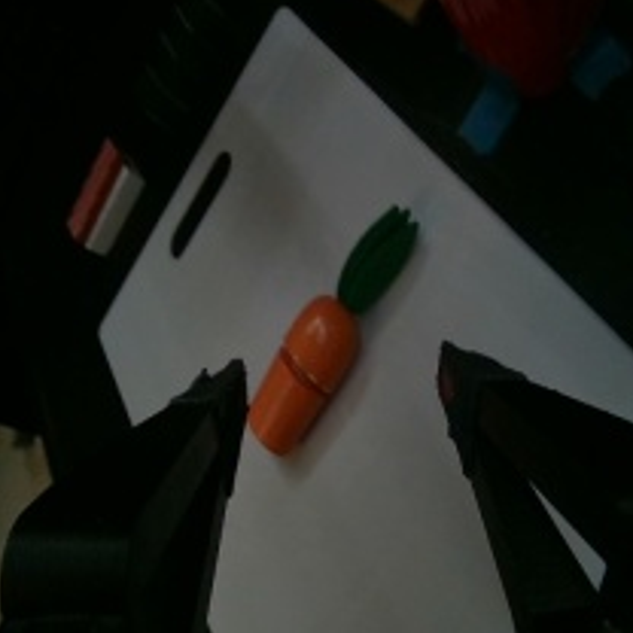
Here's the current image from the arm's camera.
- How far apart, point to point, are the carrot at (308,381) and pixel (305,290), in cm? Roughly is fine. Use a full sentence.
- The straight-line distance between the carrot at (308,381) and pixel (305,290) is 7 centimeters.
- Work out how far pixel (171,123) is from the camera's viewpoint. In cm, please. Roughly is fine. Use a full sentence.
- The distance from the camera to pixel (171,123) is 43 centimeters.
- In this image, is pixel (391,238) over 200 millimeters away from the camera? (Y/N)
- Y
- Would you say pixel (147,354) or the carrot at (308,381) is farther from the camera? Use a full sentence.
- Of pixel (147,354) and the carrot at (308,381), the one with the larger depth is pixel (147,354).
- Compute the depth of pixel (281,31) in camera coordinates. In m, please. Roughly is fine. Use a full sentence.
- The camera is separated from pixel (281,31) by 0.39 meters.
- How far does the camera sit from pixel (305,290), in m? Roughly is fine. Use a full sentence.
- In this image, the depth of pixel (305,290) is roughly 0.33 meters.
